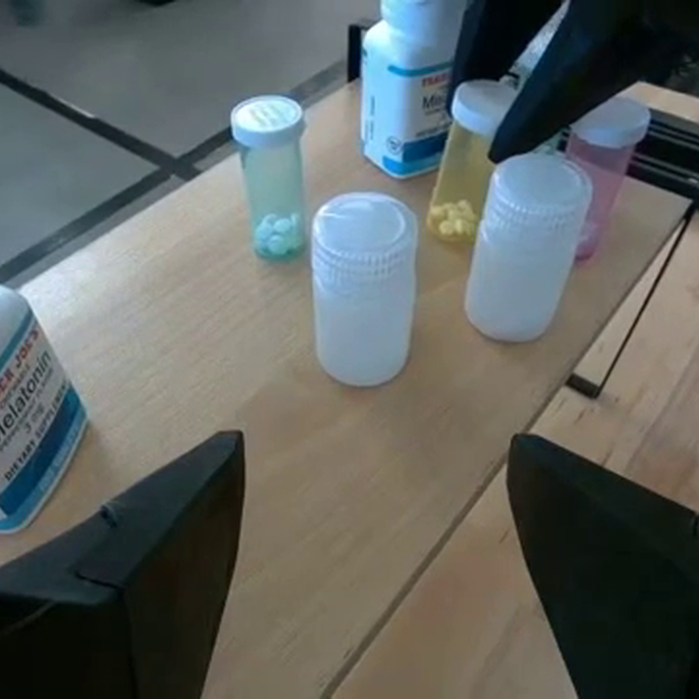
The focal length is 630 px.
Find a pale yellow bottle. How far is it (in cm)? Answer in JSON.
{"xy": [486, 96], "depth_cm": 21.5}
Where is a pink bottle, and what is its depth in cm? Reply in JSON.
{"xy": [606, 134], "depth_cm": 22.3}
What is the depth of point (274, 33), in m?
2.612
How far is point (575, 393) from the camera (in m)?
0.400
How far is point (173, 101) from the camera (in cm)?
227.1
